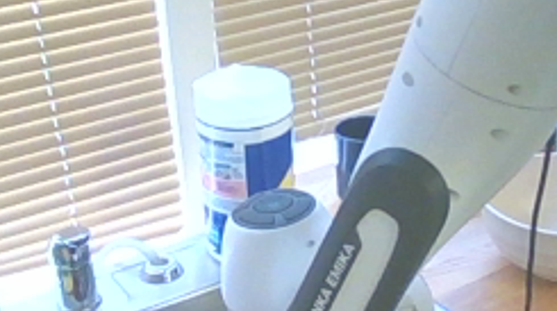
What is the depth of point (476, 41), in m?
0.503
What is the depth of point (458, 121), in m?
0.529
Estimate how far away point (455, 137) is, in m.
0.531
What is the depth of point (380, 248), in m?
0.549
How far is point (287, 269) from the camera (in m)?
0.698
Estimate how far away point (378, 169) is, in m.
0.539
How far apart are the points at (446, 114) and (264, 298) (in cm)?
25.2
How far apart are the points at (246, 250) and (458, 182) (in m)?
0.219
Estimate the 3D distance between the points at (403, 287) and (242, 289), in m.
0.191
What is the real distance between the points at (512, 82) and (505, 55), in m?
0.018
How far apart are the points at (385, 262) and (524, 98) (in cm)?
12.9
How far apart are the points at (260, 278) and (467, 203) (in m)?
0.214
